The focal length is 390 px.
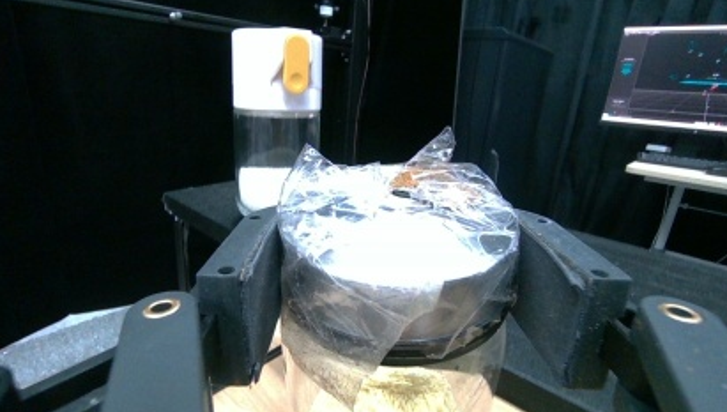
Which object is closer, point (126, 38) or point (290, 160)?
point (290, 160)

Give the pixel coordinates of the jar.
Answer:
[397, 267]

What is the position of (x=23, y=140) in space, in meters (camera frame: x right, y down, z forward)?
(-0.840, -0.162, 0.935)

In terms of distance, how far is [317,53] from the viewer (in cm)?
24.8

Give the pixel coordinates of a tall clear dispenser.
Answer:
[276, 115]

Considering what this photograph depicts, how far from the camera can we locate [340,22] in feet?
4.465

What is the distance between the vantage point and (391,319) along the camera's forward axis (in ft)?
0.194

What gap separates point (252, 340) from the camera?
0.069 meters

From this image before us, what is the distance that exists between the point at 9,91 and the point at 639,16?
7.230 ft

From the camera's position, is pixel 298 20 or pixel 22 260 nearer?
pixel 22 260

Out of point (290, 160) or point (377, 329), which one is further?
point (290, 160)

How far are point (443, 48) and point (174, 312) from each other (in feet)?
4.604

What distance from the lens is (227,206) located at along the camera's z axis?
314 millimetres

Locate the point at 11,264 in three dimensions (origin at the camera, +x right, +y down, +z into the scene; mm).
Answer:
(-936, 155, 1005)

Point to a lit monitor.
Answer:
(680, 78)

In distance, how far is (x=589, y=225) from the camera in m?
1.863

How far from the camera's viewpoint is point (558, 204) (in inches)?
76.54

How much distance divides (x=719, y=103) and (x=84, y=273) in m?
2.141

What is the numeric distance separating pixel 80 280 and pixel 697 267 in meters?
1.393

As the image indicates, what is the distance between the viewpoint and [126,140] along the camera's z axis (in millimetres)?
1077
